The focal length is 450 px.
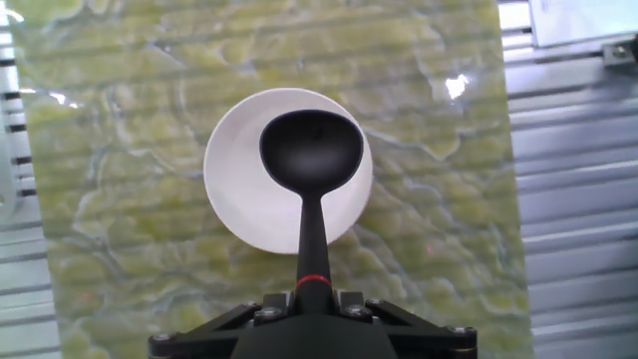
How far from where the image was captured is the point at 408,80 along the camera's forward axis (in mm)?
568

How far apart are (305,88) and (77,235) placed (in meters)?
0.340

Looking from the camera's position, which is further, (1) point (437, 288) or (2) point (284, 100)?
(1) point (437, 288)

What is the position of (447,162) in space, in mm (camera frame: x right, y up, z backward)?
(159, 17, -574)

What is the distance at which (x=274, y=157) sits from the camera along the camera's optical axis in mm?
304

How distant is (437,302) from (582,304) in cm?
19.0

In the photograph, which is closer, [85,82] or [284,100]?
[284,100]

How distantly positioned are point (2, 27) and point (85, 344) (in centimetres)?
40.7

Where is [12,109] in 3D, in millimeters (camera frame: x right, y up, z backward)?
(-383, 82, -558)

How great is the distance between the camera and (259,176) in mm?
552

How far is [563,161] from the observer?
0.579m

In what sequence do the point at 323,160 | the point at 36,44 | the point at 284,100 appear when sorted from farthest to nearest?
the point at 36,44, the point at 284,100, the point at 323,160

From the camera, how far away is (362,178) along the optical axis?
1.663ft

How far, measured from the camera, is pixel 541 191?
0.579 m

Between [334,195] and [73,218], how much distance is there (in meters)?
0.327

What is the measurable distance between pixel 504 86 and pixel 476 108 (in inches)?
1.80

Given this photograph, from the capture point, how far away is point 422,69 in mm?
568

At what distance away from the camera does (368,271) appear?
0.576 m

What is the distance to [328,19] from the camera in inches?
22.14

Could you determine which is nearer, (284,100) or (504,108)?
(284,100)

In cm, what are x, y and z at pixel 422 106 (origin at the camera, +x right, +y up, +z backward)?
(12.7, 8.8, -57.0)

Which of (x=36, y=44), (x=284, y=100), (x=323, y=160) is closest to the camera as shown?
(x=323, y=160)

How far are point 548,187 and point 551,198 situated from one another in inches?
0.58
